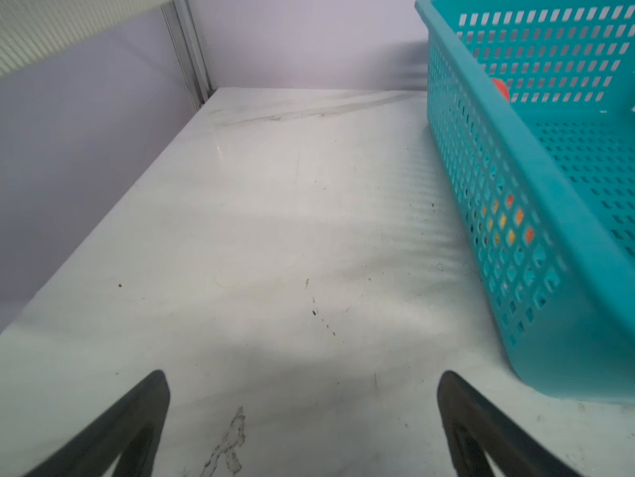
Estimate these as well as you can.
**Tell me the distance from the viewpoint to point column 268, row 417. In millimetres, please.**
145 millimetres.

**Depth check: is point column 437, row 432 in front of point column 352, row 312 from the camera's point of view?**
Yep.

**How much more depth does point column 330, row 258 have than point column 285, row 356? In millimetres, please.**
41 millimetres.

**Is it point column 82, row 307 or point column 559, row 45 that's farther from the camera?**
Point column 559, row 45.

**Calculate the distance from point column 330, row 258 to point column 268, row 417. In millimetres, please.**
103 millimetres.

